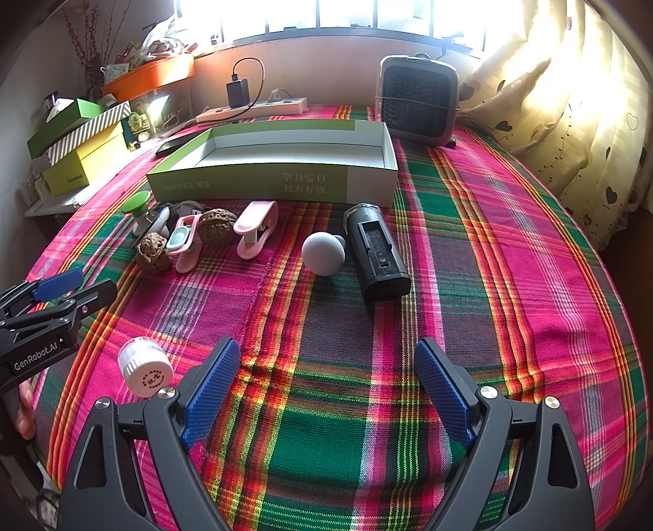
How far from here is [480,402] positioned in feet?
0.206

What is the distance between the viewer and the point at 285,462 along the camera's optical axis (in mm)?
83

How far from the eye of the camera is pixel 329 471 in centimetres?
8.0

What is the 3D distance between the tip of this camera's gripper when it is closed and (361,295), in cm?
3.3

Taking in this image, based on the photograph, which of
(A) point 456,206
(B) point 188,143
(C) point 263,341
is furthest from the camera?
(B) point 188,143

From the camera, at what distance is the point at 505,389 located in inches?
3.80

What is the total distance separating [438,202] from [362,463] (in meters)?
0.210

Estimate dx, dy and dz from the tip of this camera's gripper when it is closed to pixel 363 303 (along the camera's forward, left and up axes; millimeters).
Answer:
(8, -20, 20)

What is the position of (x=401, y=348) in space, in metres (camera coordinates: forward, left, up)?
(0.119, -0.039, -0.037)

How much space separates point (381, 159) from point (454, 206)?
0.336 ft

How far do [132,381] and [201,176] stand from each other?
175mm

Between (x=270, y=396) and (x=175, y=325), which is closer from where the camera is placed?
(x=270, y=396)

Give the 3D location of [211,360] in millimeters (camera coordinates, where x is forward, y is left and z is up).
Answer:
(89, 45, -34)

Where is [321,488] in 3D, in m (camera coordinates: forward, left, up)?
(0.075, 0.001, -0.087)

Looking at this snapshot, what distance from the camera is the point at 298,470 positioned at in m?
0.080

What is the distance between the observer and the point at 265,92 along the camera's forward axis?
21.02 inches

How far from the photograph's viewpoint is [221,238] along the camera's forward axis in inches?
6.28

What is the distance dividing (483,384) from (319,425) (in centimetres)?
8.4

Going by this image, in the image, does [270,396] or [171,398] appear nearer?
[171,398]

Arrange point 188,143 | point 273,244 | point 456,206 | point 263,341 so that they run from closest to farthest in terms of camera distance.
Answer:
point 263,341, point 273,244, point 456,206, point 188,143

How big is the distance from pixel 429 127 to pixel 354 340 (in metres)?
0.310

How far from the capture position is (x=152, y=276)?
0.503 ft

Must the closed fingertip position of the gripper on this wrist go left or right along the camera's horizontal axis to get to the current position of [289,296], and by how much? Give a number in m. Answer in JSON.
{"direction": "left", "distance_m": 0.021}

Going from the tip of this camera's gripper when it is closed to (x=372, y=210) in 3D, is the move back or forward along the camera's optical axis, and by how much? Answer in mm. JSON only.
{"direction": "forward", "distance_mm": 29}

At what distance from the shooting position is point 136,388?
0.084m

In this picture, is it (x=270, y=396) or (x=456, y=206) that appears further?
(x=456, y=206)

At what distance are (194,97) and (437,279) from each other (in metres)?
0.808
